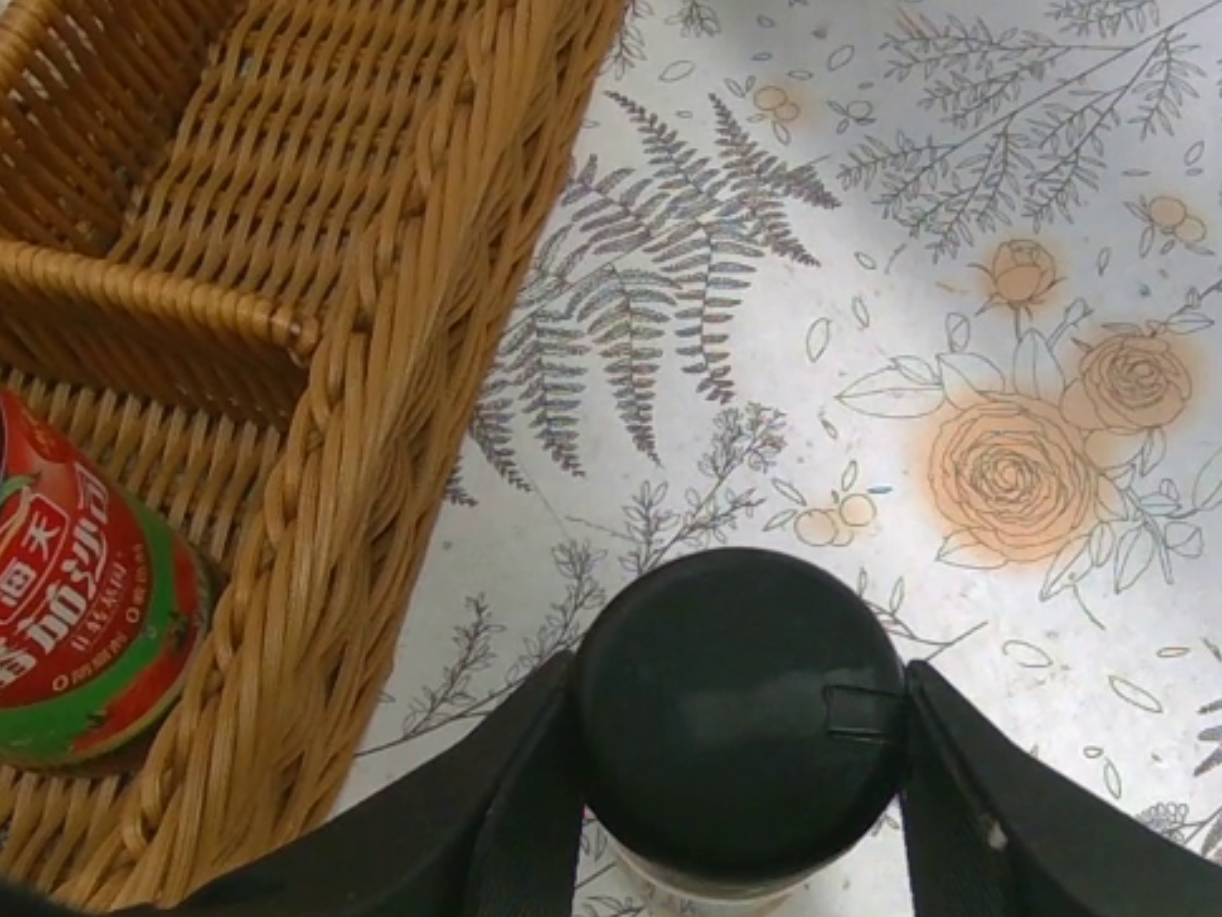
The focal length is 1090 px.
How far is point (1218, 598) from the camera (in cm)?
24.4
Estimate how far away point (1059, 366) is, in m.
0.264
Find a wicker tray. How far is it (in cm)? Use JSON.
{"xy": [205, 210], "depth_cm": 26.7}
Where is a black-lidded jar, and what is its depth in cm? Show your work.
Pixel: (739, 676)
Opposite edges: (596, 815), (877, 628)
Size in pixels = sqrt((877 - 596)^2 + (815 - 628)^2) = 338 px
Physical size ≈ 3.9 cm
Distance = focal length * physical size / size in pixels = 1090 * 3.9 / 338 = 12.6 cm
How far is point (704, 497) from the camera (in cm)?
25.0
